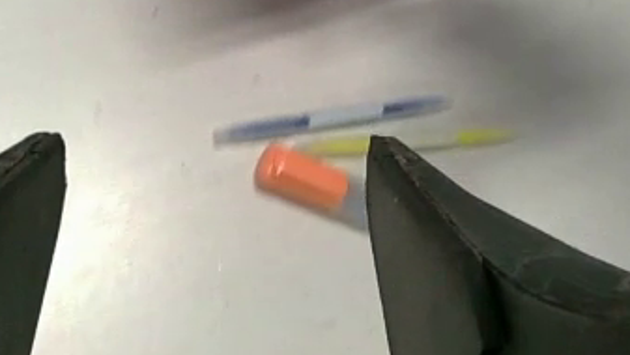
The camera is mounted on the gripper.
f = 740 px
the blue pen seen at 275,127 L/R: right
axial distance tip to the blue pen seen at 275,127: 14.4 centimeters
